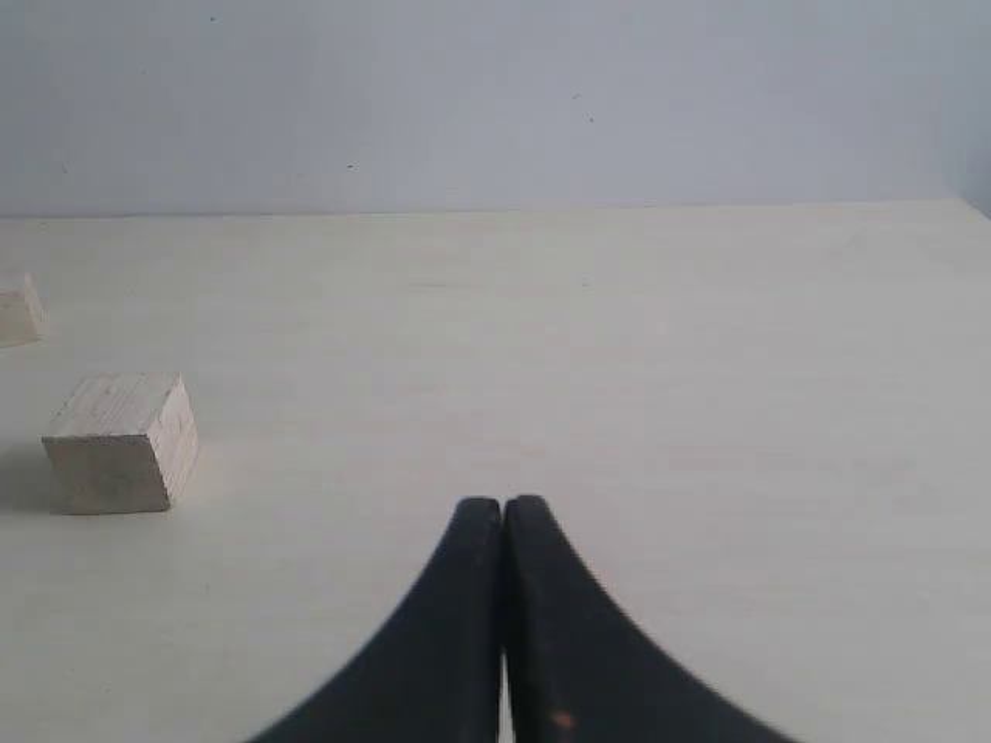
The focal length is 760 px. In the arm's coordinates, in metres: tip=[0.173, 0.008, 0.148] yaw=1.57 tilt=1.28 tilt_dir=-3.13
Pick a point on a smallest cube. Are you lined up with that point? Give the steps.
Smallest cube: at (121, 441)
Where the gripper would land, going straight down: below the picture
Gap right in the picture ≈ -0.173 m
Gap up in the picture ≈ 0.180 m
Picture right, in the arm's axes = (cos(yaw), sin(yaw)) = (cos(1.57), sin(1.57)) = (0.001, 1.000)
Picture up, in the arm's axes = (-sin(yaw), cos(yaw)) = (-1.000, 0.001)
Move = gap right × picture right + gap up × picture up = -0.173 × (0.001, 1.000) + 0.180 × (-1.000, 0.001) = (-0.180, -0.173) m
Goal = tip + move = (0.173, 0.008) + (-0.180, -0.173) = (-0.007, -0.165) m
Distance to move = √((-0.180)² + (-0.173)²) = 0.250 m
Lined up (within 0.02 m)? 0.250 ≥ 0.02, so no
